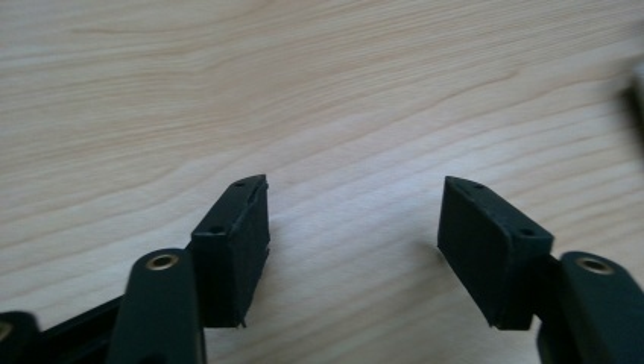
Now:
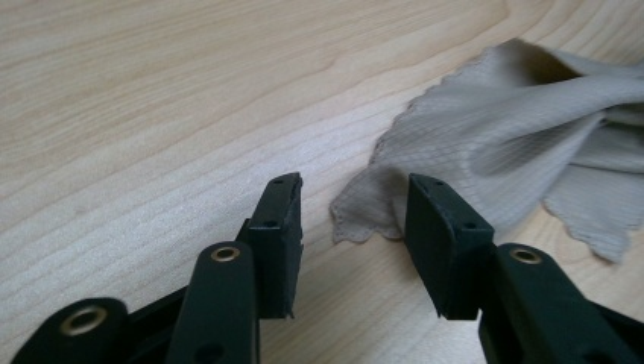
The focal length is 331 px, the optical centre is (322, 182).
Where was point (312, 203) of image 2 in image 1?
hidden
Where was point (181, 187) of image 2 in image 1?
[380, 171]
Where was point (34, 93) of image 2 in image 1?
[252, 80]
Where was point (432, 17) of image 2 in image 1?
[620, 33]
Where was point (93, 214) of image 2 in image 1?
[303, 185]
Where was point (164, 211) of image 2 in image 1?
[366, 191]
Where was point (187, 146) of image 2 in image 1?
[383, 135]
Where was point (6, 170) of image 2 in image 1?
[233, 139]
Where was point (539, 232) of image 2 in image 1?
out of view
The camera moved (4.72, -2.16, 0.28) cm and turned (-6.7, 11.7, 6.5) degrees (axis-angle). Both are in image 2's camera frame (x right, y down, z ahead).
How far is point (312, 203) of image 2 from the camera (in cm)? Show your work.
Match in image 1: hidden, so can't triangulate
Depth ≈ 12.9 cm
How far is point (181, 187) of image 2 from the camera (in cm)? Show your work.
Match in image 1: (380, 171)
Lens distortion: small
Without the rotation = (380, 171) rotated by (6.7, -11.7, -6.5) degrees = (308, 130)
Shift in x = 308 - 181 = 127 px
Pixels from centre = 308 - 322 = -14 px
Depth = (focal length · move right - pixels from centre · move ahead) / shift = (331 · 4.72 - (-14) · 0.28) / 127 = (1562.32 - (-3.92)) / 127 = 1566.24 / 127 = 12.3 cm
